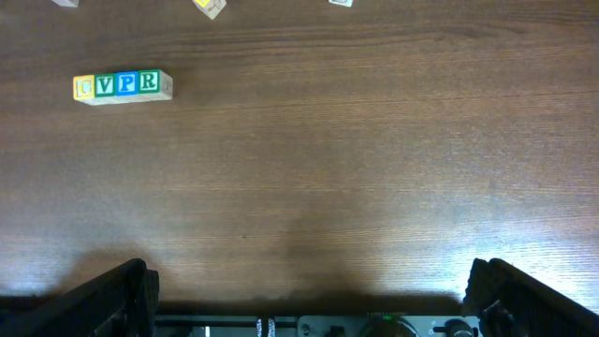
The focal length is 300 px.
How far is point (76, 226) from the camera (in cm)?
41.1
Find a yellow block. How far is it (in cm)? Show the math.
Position in the image: (84, 93)
Edge pixels: (83, 76), (83, 99)
Size in the image = 99 - 76 = 23 px
Actual size: about 3.1 cm
Distance from the camera = focal length * actual size / size in the image = 300 * 3.1 / 23 = 40.4 cm
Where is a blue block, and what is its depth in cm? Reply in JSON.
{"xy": [127, 79], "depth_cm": 38.4}
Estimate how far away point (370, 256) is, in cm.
36.2
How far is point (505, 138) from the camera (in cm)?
35.2
